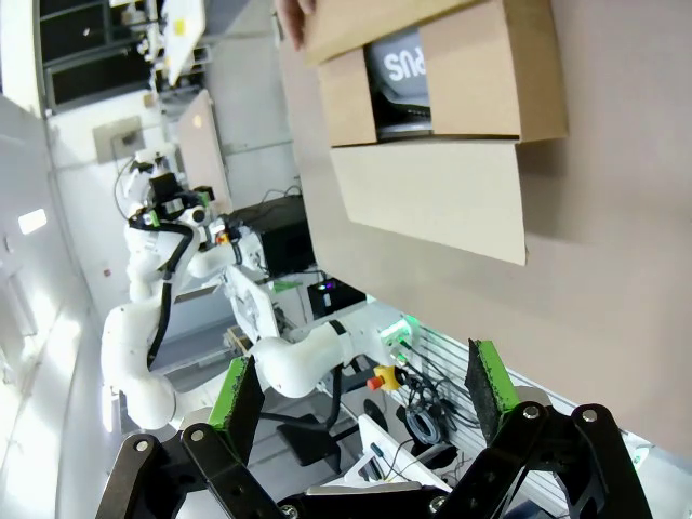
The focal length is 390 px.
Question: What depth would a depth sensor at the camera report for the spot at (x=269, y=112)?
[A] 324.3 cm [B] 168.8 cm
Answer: A

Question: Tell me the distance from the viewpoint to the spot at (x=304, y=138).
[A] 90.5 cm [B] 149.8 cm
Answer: A

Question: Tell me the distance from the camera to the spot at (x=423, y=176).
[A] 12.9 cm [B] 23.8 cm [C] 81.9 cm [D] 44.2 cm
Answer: D

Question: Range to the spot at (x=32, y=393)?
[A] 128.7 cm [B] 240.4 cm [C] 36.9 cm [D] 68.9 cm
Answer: B

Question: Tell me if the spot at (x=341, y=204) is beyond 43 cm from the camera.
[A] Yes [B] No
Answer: A

